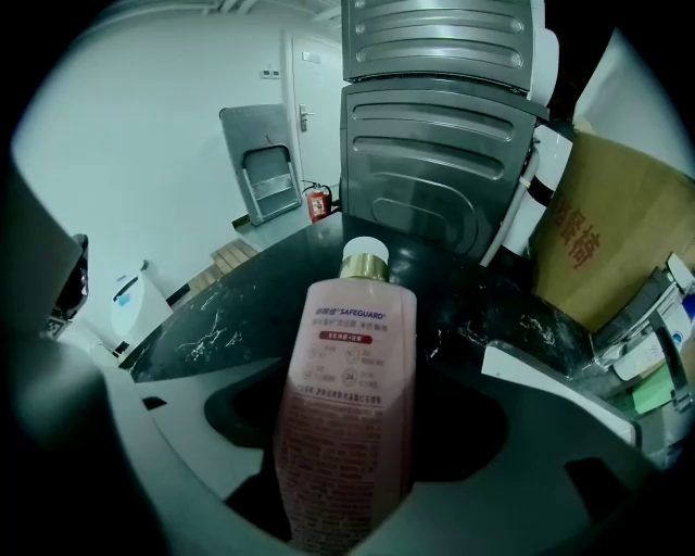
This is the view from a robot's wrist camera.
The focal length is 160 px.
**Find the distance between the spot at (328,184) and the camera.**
approx. 229 cm

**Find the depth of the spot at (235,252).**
approx. 138 cm

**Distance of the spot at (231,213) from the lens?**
approx. 140 cm

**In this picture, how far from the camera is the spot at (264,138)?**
approx. 112 cm

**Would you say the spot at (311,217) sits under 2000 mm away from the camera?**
yes

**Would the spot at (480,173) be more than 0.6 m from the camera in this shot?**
no

